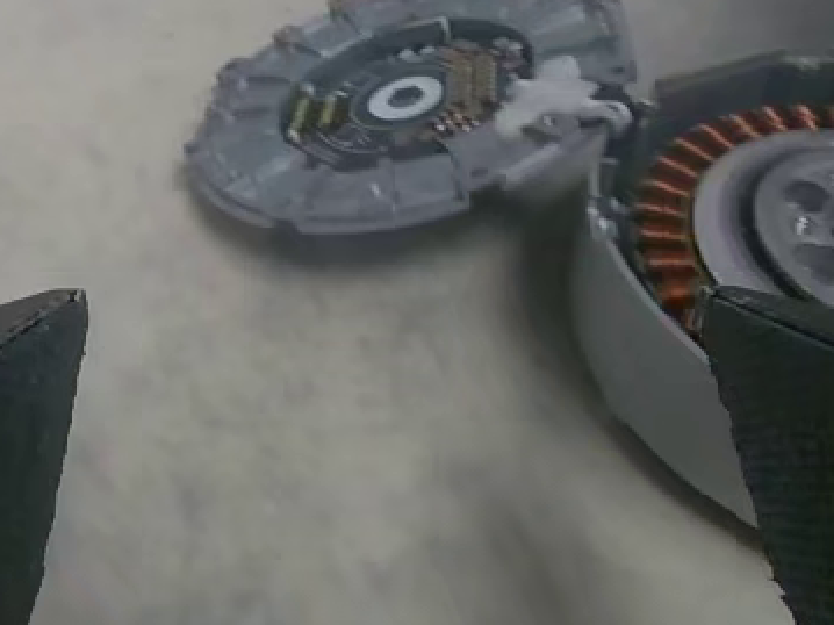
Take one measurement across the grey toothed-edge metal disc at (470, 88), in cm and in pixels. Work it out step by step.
True size ~ 9.1 cm
Endpoints: (186, 155), (630, 51)
Apparent size = sqrt((630 - 186)**2 + (155 - 51)**2) = 456 px
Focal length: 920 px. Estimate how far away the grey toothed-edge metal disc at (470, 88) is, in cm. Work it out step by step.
Distance = focal length * true size / apparent size = 920 * 9.1 / 456 = 18.4 cm
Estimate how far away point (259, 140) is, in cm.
18.6
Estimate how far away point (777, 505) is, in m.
0.09
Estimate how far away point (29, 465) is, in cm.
8.4
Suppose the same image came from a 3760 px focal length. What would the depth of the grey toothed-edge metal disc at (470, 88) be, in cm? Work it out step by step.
Distance = focal length * true size / apparent size = 3760 * 9.1 / 456 = 75.0 cm
